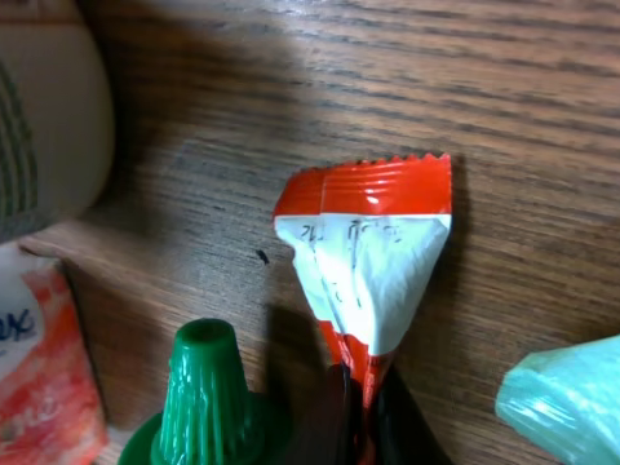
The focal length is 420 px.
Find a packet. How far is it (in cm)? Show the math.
Pixel: (363, 212)
Edges: (358, 162), (386, 372)
Size in pixels = √((386 − 358)² + (372 − 162)²) = 212 px
Actual size ≈ 3.9 cm
Distance = focal length × actual size / size in pixels = 420 × 3.9 / 212 = 7.7 cm
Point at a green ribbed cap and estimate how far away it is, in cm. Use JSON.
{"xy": [217, 426], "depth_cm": 8.4}
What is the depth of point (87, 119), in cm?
8.3
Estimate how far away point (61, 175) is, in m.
0.082
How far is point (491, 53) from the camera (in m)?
0.065
